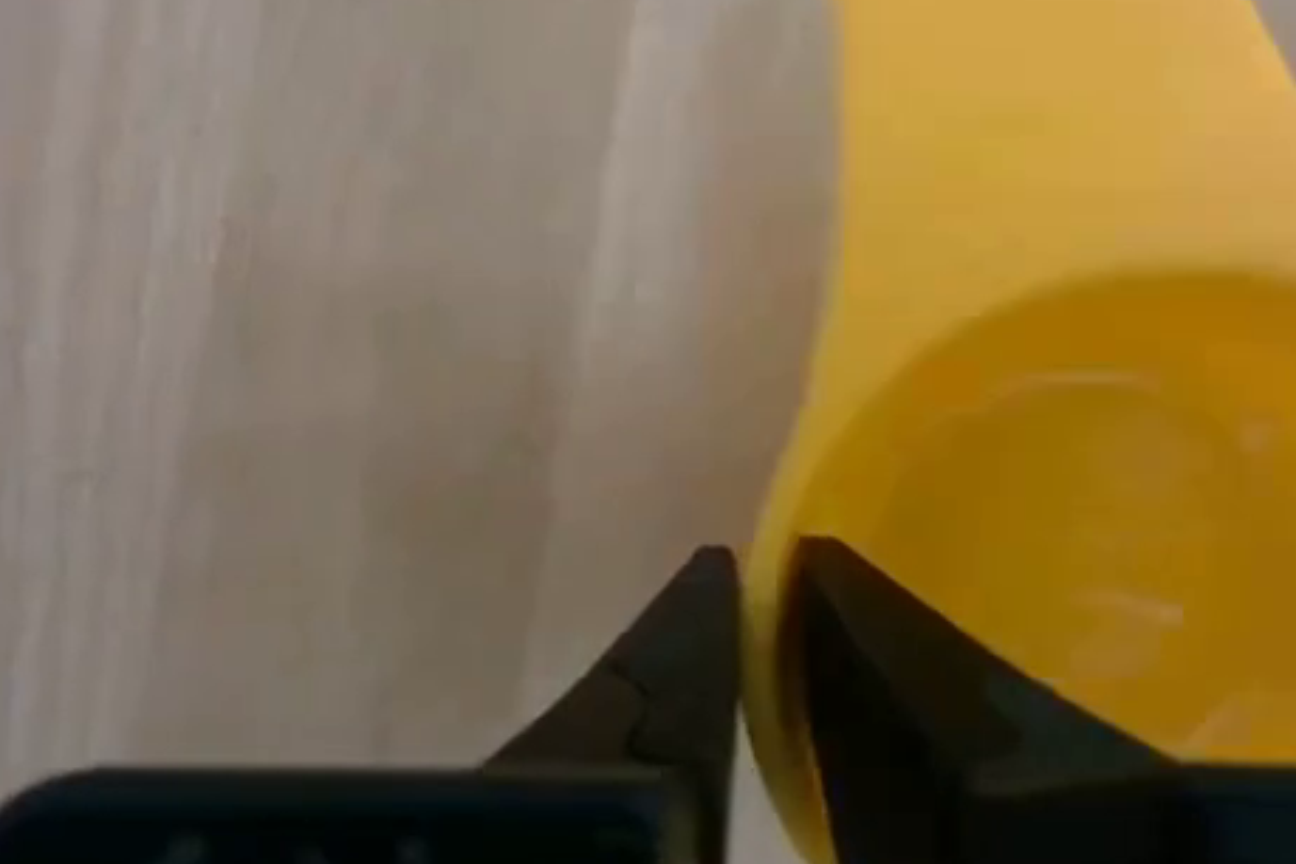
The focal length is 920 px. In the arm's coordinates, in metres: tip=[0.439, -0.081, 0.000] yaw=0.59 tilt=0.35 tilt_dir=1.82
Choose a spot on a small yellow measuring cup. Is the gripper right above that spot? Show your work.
Small yellow measuring cup: pixel (1181, 441)
Where the gripper would land: (750, 574)
Gap right in the image: about 0.049 m
Gap up in the image: about 0.017 m
Image right, in the arm's axes = (cos(yaw), sin(yaw)) = (cos(0.59), sin(0.59)) = (0.831, 0.556)
Image up, in the arm's axes = (-sin(yaw), cos(yaw)) = (-0.556, 0.831)
Move = gap right * image right + gap up * image up = 0.049 * (0.831, 0.556) + 0.017 * (-0.556, 0.831) = (0.031, 0.041) m
Target = tip + move = (0.439, -0.081) + (0.031, 0.041) = (0.470, -0.040) m
Distance to move = sqrt(0.031^2 + 0.041^2) = 0.051 m
Lined up (within 0.02 m)? 0.051 >= 0.02, so no
